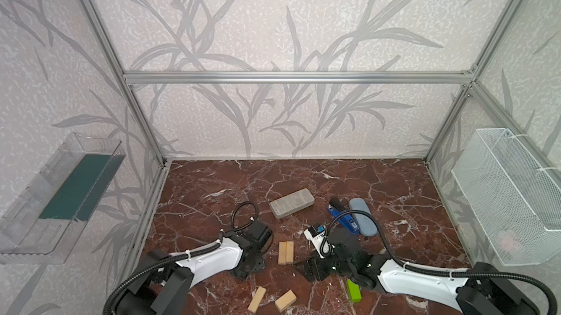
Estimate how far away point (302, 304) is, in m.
0.848
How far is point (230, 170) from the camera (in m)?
1.206
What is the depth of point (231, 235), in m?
0.685
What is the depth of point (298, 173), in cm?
119.6
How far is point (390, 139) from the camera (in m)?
1.218
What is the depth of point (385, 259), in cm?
64.4
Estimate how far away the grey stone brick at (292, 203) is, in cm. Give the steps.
Actual span: about 17.0 cm
Edges: (271, 212), (312, 194)
Apparent span = sqrt((312 - 271)^2 + (212 - 194)^2) = 45 px
Focal length: about 280 px
Distance from the camera = focal length * actual span / apparent span = 280 * 17.0 / 45 = 105.8 cm
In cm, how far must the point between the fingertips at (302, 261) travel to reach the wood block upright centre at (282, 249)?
11.4
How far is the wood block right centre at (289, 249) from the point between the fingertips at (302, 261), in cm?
10.5
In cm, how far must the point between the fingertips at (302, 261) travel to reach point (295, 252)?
10.0
